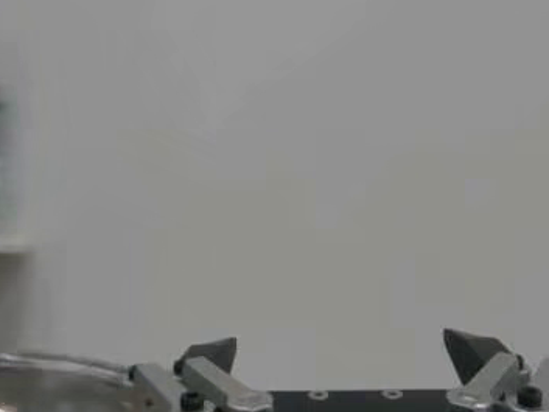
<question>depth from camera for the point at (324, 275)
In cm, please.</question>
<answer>61.9 cm</answer>
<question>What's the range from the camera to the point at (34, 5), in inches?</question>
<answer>43.0 in</answer>
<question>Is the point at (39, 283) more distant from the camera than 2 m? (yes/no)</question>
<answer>no</answer>
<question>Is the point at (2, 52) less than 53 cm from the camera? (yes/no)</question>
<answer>no</answer>
